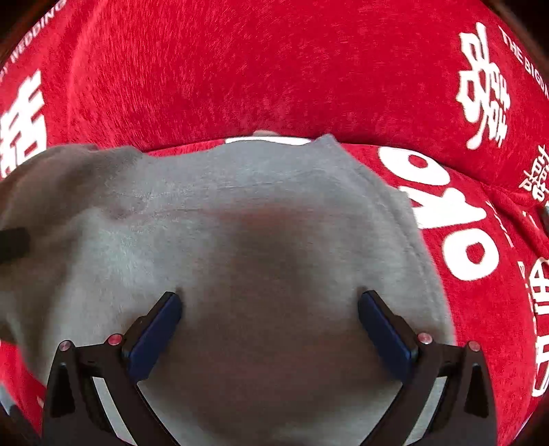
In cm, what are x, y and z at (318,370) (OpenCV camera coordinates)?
(2.4, 6.9, 8.8)

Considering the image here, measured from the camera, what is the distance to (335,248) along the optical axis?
0.410ft

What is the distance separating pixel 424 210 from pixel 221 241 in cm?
18.8

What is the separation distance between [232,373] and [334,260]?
85mm

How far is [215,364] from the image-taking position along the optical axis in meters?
0.090

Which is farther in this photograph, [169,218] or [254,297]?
[169,218]

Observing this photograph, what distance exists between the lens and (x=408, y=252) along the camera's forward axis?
117 millimetres

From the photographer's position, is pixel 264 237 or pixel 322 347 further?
pixel 264 237

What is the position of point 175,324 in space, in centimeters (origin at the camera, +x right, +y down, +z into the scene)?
(-5.0, 4.9, 9.7)

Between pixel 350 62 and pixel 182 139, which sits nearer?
pixel 350 62

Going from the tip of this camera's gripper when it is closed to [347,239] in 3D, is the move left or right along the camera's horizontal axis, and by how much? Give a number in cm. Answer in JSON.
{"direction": "right", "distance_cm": 4.8}

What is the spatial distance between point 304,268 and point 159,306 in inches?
3.20

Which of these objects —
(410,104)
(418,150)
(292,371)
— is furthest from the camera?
(418,150)

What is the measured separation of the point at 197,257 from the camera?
12.5 cm

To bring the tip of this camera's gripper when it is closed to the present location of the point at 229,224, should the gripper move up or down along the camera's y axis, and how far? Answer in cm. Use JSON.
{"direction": "up", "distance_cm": 4.3}

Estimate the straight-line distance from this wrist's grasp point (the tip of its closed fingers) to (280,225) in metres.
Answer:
0.043

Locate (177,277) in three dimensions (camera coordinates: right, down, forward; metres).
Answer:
(-0.056, 0.027, 0.118)

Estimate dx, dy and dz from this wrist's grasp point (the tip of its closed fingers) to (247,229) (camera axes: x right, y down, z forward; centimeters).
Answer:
(-1.6, -3.9, 0.6)

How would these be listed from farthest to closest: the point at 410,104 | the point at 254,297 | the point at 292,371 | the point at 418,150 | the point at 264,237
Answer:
the point at 418,150, the point at 410,104, the point at 264,237, the point at 254,297, the point at 292,371

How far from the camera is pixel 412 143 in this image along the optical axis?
202 mm

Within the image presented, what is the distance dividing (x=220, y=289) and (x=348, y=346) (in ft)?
0.253

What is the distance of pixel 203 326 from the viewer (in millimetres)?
103

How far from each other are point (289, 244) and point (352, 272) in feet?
0.137

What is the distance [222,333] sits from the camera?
100 millimetres

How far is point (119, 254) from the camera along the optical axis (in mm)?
125

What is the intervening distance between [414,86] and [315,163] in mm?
146

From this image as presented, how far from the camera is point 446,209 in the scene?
6.69 inches
